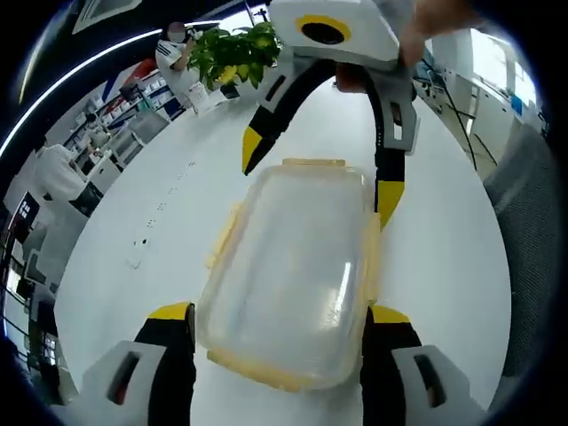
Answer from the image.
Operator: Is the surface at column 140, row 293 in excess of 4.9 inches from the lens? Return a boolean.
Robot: True
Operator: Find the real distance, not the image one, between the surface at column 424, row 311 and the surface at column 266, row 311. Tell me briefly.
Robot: Straight line: 6.3 inches.
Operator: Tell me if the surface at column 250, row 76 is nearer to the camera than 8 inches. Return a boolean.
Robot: False
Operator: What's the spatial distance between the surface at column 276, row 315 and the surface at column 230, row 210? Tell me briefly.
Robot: Looks like 6.3 inches.
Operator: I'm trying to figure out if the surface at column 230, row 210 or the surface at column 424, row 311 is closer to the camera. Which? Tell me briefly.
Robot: The surface at column 424, row 311, I think.
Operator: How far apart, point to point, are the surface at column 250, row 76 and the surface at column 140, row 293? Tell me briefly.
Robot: It's about 23.3 inches.
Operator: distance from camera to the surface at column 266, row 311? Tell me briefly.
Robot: Somewhere near 6.8 inches.
